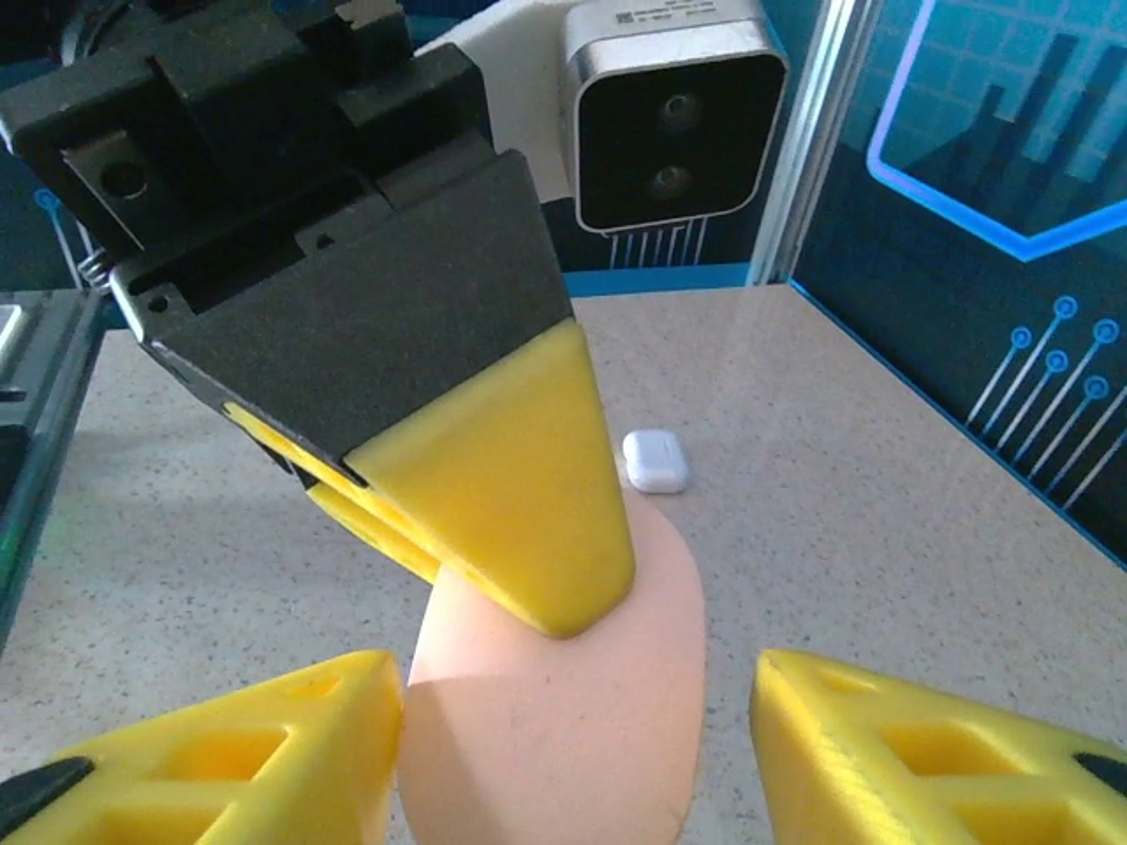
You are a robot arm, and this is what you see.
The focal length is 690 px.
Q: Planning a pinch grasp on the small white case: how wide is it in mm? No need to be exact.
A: 44 millimeters
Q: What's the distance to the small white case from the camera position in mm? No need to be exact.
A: 508 millimeters
